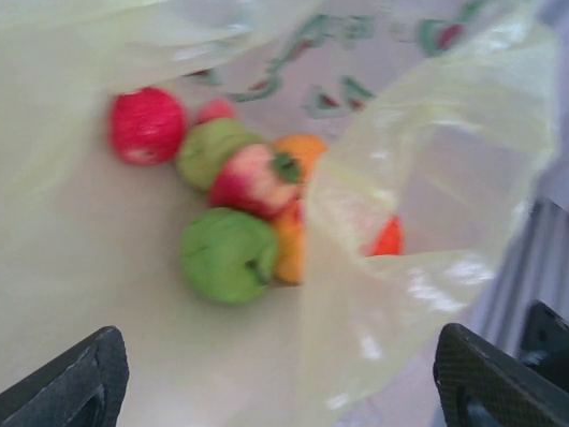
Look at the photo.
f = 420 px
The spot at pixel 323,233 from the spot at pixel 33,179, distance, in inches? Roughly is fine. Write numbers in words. Ten inches.
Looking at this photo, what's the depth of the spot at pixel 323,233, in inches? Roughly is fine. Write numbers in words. Nine inches.
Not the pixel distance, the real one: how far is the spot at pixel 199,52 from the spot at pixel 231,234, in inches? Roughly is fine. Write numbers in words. Five inches.
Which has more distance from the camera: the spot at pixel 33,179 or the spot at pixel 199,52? The spot at pixel 33,179.
